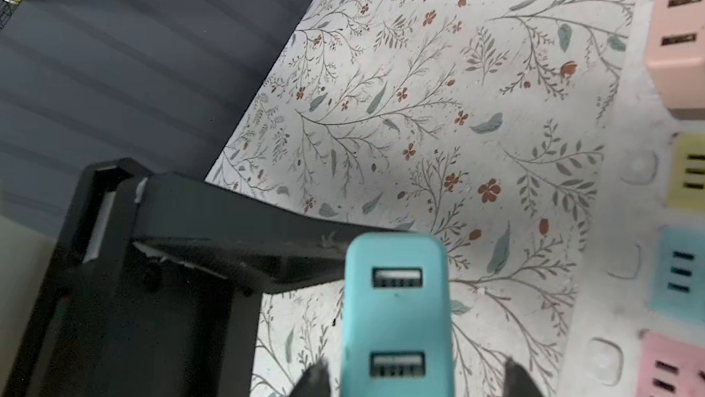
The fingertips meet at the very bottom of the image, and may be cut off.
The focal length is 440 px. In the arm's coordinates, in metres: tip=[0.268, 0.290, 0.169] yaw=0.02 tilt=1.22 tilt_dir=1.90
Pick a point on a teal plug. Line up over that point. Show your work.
Teal plug: at (396, 311)
Going straight down, the gripper lands at: (417, 389)
Offset right in the image ≈ -0.003 m
Offset up in the image ≈ 0.015 m
Image right, in the arm's axes = (cos(yaw), sin(yaw)) = (cos(0.02), sin(0.02)) = (1.000, 0.020)
Image up, in the arm's axes = (-sin(yaw), cos(yaw)) = (-0.020, 1.000)
Move = offset right × image right + offset up × image up = -0.003 × (1.000, 0.020) + 0.015 × (-0.020, 1.000) = (-0.003, 0.015) m
Goal = tip + move = (0.268, 0.290) + (-0.003, 0.015) = (0.265, 0.305) m
Length of the move = √((-0.003)² + 0.015²) = 0.015 m
Lined up before the move (within 0.02 m)? 0.015 < 0.02, so yes
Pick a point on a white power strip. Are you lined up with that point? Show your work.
White power strip: at (690, 272)
Going straight down, the gripper lands at: (417, 389)
Offset right in the image ≈ 0.044 m
Offset up in the image ≈ 0.048 m
Image right, in the arm's axes = (cos(yaw), sin(yaw)) = (cos(0.02), sin(0.02)) = (1.000, 0.020)
Image up, in the arm's axes = (-sin(yaw), cos(yaw)) = (-0.020, 1.000)
Move = offset right × image right + offset up × image up = 0.044 × (1.000, 0.020) + 0.048 × (-0.020, 1.000) = (0.043, 0.049) m
Goal = tip + move = (0.268, 0.290) + (0.043, 0.049) = (0.311, 0.339) m
Length of the move = √(0.043² + 0.049²) = 0.065 m
Lined up (within 0.02 m)? 0.065 ≥ 0.02, so no
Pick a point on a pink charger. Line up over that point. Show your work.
Pink charger: at (694, 25)
Going straight down, the gripper lands at: (417, 389)
Offset right in the image ≈ 0.081 m
Offset up in the image ≈ 0.118 m
Image right, in the arm's axes = (cos(yaw), sin(yaw)) = (cos(0.02), sin(0.02)) = (1.000, 0.020)
Image up, in the arm's axes = (-sin(yaw), cos(yaw)) = (-0.020, 1.000)
Move = offset right × image right + offset up × image up = 0.081 × (1.000, 0.020) + 0.118 × (-0.020, 1.000) = (0.079, 0.120) m
Goal = tip + move = (0.268, 0.290) + (0.079, 0.120) = (0.347, 0.410) m
Length of the move = √(0.079² + 0.120²) = 0.144 m
Lined up before the move (within 0.02 m)? 0.144 ≥ 0.02, so no
